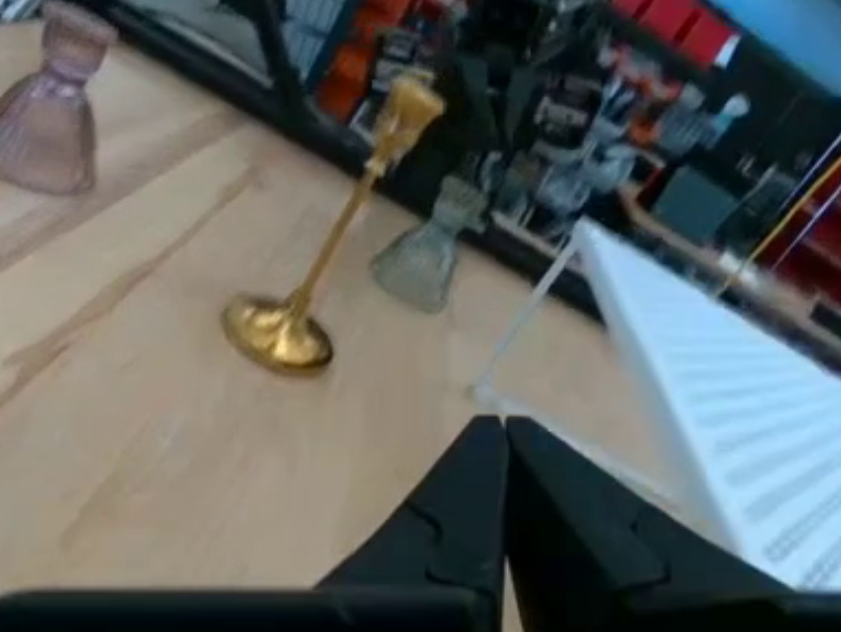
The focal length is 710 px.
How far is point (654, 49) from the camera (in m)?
2.183
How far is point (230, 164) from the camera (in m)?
0.593
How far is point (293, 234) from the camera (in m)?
0.547
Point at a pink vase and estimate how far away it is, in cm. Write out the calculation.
Location: (31, 144)
Endpoints: (17, 183), (110, 26)
Size in the image = √((110 − 17)² + (183 − 26)²) = 182 px
Real size ≈ 10.3 cm
Depth = focal length × real size ÷ size in the image = 710 × 10.3 ÷ 182 = 40.2 cm
